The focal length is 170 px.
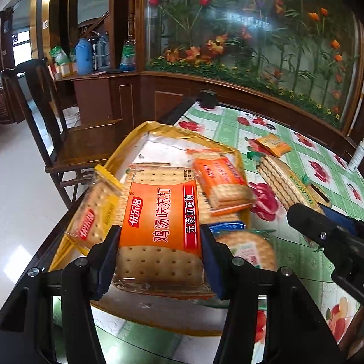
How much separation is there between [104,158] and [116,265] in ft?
2.356

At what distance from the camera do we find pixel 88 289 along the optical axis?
0.187 ft

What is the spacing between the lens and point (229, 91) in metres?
1.083

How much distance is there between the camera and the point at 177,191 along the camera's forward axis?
134 mm

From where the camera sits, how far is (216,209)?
0.189m

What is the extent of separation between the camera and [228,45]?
35.23 inches

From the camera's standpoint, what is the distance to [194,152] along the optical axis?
0.842 feet

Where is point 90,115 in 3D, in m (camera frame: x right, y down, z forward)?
(-0.813, -0.613, 1.324)

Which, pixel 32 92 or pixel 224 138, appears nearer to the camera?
pixel 224 138

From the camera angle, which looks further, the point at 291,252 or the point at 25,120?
the point at 25,120

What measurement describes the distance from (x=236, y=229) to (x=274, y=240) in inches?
3.73

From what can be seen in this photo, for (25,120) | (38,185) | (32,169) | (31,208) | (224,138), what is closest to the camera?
(224,138)

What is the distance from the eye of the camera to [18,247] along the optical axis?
715 mm

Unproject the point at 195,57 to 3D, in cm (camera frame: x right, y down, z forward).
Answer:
(13.2, -89.7, 100.8)

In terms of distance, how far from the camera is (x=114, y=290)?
13.9cm

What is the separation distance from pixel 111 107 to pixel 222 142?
3.897 feet

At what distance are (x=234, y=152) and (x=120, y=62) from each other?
138.1 cm
